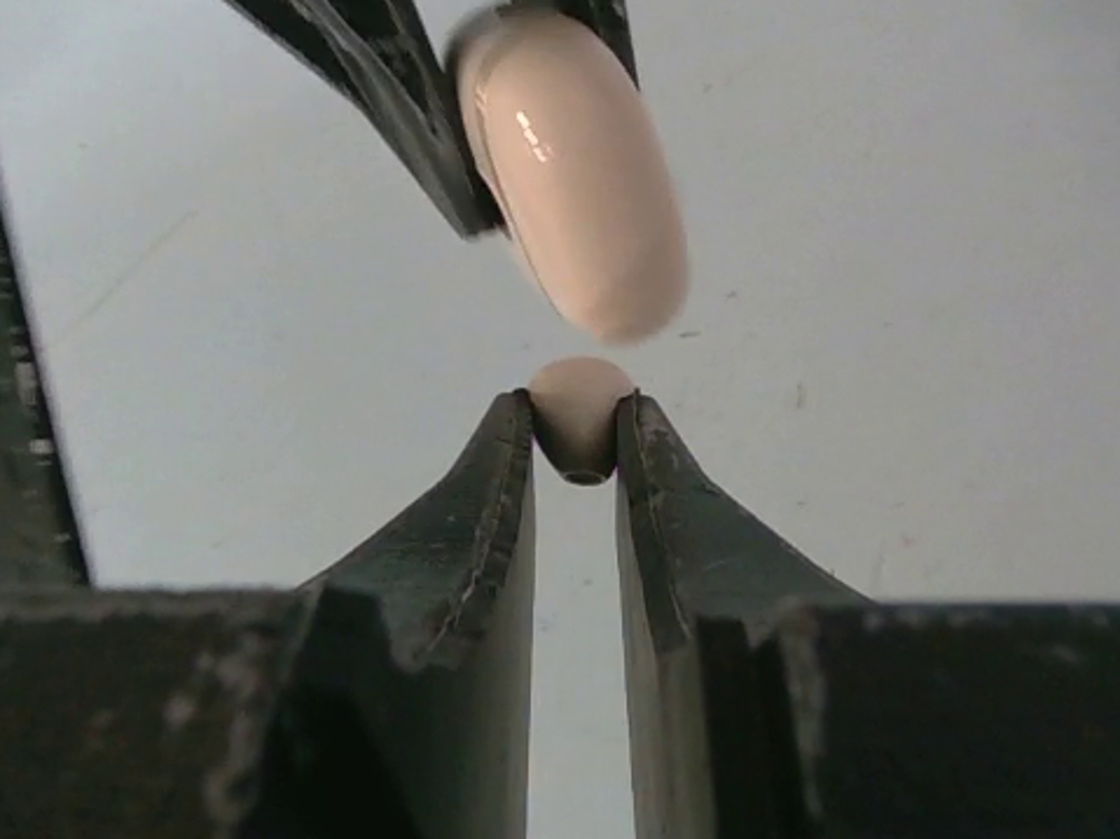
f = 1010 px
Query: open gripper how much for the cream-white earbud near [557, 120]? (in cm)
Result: Somewhere near 2.4 centimeters.
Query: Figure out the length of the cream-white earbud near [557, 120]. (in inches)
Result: Around 2.0 inches long.
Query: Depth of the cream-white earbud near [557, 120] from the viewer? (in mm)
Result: That's 137 millimeters.
